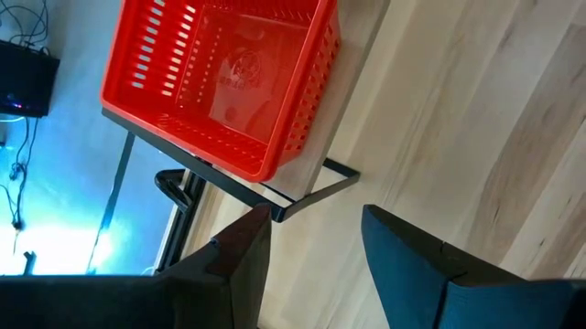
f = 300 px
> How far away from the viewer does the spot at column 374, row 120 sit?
13.3 in
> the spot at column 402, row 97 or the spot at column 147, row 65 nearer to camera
the spot at column 147, row 65
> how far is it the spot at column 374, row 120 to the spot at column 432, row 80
2.8 in
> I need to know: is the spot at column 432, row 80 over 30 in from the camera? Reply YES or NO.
NO
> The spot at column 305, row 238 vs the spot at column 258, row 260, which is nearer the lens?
the spot at column 258, row 260
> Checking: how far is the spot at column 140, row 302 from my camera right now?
1.3 in
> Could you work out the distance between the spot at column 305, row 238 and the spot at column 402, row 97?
8.1 in
